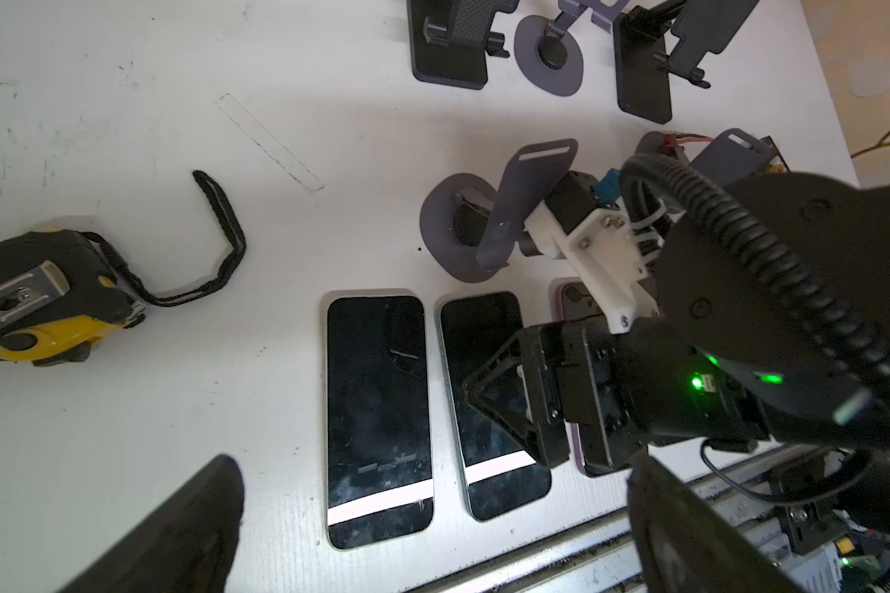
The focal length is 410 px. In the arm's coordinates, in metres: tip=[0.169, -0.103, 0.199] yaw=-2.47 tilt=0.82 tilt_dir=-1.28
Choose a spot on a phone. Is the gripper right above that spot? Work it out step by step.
Phone: pixel (379, 477)
Spot straight below the gripper: (325, 413)
Error right in the image ~ 0.038 m
Error up in the image ~ -0.039 m
Image right, in the arm's axes = (cos(yaw), sin(yaw)) = (cos(-2.47), sin(-2.47)) = (-0.783, -0.622)
Image up, in the arm's axes = (-sin(yaw), cos(yaw)) = (0.622, -0.783)
Move = error right * image right + error up * image up = 0.038 * (-0.783, -0.622) + (-0.039) * (0.622, -0.783) = (-0.054, 0.007) m
Target = tip + move = (0.169, -0.103) + (-0.054, 0.007) = (0.115, -0.096) m
Length of the move = sqrt((-0.054)**2 + 0.007**2) = 0.054 m
Lined up (within 0.02 m)? 0.054 >= 0.02, so no
